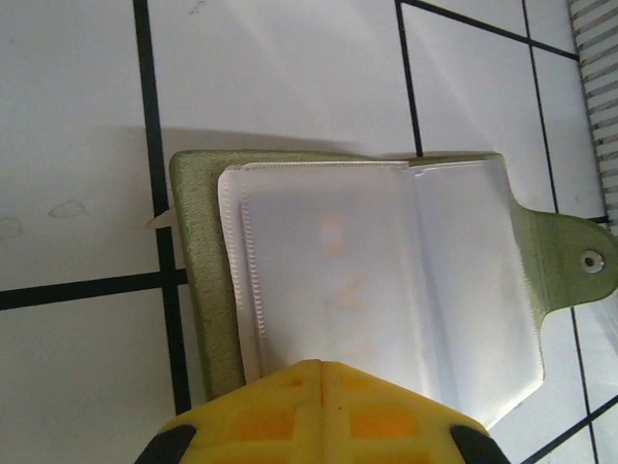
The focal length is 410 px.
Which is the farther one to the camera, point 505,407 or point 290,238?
point 505,407

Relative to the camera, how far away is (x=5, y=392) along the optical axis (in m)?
0.08

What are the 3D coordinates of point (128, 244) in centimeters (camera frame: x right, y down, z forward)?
(-4.4, 0.3, 9.8)

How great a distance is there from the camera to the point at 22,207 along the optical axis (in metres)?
0.09

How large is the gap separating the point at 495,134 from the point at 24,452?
201 millimetres

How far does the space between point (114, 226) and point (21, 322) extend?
28mm

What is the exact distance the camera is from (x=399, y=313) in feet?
0.41

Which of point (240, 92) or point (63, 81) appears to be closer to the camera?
point (63, 81)

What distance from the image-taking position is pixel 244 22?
12.3 cm

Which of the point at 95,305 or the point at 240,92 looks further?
the point at 240,92

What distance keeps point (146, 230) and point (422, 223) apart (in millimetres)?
87

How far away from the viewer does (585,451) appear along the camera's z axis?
19.8cm

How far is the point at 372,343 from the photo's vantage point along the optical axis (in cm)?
11.7

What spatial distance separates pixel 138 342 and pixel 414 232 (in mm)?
89

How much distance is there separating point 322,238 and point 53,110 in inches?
2.81

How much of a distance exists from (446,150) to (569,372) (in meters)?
0.13

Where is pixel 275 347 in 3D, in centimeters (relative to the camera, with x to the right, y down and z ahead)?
(-0.8, 2.9, 10.1)

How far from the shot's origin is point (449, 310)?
0.14m

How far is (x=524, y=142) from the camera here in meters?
0.20

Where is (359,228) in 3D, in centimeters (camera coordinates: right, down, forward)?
(1.5, -0.1, 12.0)

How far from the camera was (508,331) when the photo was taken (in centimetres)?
15.8

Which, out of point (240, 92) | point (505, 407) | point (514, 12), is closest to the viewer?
point (240, 92)

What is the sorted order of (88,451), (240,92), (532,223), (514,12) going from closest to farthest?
1. (88,451)
2. (240,92)
3. (532,223)
4. (514,12)
